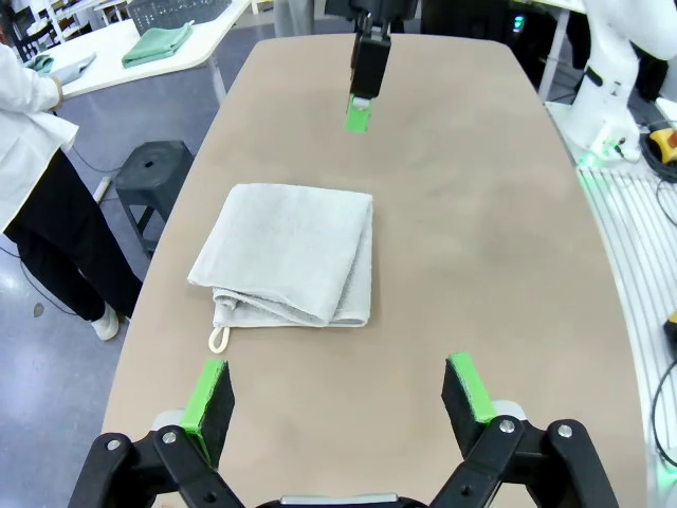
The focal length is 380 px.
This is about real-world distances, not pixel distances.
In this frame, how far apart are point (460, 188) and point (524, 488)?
376 mm

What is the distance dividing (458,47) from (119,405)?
90.4 cm

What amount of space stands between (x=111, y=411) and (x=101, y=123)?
2.719m

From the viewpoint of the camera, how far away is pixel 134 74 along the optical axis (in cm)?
81.8

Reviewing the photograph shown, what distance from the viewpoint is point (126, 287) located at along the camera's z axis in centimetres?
115.9

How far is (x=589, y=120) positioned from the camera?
669mm

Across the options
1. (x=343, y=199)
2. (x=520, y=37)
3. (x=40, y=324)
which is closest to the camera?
(x=343, y=199)

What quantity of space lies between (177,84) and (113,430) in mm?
2763

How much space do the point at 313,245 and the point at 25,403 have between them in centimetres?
169.5

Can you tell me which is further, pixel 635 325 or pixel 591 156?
pixel 591 156

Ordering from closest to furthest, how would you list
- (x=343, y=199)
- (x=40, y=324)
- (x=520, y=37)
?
(x=343, y=199) → (x=40, y=324) → (x=520, y=37)

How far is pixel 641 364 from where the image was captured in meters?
0.465

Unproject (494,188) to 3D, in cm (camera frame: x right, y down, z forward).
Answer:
(21.6, -9.9, 49.4)

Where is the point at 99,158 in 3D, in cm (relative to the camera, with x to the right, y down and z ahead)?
(-151.8, -65.5, 206.2)

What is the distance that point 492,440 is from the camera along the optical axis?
0.279 ft

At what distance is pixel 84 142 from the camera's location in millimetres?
2203

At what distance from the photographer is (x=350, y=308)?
1.316ft

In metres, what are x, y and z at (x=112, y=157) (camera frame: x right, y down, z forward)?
(-1.407, -0.647, 2.052)

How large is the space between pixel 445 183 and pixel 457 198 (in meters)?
0.030

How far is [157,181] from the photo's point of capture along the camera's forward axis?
1.247 meters

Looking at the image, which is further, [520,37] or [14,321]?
[520,37]

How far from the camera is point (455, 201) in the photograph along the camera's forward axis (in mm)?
484

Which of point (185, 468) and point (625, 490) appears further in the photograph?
point (625, 490)
